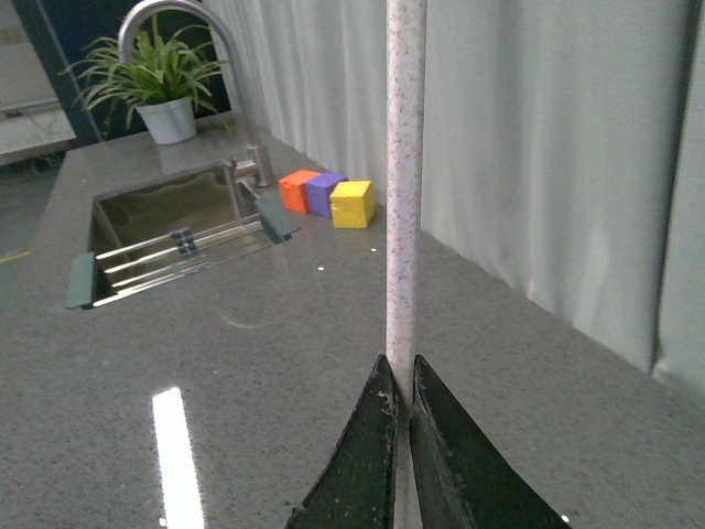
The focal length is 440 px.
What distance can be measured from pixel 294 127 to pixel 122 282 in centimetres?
61.9

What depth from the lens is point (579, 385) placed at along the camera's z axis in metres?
0.42

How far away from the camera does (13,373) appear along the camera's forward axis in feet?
1.85

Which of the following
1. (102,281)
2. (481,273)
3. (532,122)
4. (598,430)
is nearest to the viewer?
(598,430)

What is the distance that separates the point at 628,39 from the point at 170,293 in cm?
64.7

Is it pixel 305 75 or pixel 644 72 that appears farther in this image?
pixel 305 75

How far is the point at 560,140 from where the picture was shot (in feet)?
1.40

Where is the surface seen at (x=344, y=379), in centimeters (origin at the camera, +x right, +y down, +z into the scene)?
(-0.9, 11.8, 47.1)

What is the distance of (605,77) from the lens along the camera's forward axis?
1.189 ft

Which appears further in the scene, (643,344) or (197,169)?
(197,169)

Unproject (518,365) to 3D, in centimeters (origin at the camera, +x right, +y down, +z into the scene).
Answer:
(17.0, 9.9, 45.1)

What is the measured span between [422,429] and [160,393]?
489 mm

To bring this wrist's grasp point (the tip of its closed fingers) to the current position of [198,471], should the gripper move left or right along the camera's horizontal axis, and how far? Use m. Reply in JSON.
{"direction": "left", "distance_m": 0.149}

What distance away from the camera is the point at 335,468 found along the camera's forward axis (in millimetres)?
65

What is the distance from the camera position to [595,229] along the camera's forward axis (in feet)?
1.40

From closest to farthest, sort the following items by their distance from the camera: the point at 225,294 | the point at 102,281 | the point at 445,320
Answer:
the point at 445,320 < the point at 225,294 < the point at 102,281

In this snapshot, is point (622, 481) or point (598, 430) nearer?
point (622, 481)

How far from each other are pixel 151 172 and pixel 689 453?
4.328ft

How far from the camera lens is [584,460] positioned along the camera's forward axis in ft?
1.16

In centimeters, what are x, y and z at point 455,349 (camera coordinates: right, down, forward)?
(11.3, 8.8, 48.4)

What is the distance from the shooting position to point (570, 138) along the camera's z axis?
0.42 meters

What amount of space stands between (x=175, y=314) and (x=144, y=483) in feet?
0.91

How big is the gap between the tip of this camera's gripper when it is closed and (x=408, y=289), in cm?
2.2

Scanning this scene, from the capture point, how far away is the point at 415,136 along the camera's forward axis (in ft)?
0.26

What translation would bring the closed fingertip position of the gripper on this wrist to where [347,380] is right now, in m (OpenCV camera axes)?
(-0.014, 0.096, 0.368)

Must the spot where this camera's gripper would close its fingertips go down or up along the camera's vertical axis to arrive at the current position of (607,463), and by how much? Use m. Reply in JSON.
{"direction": "down", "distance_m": 0.132}
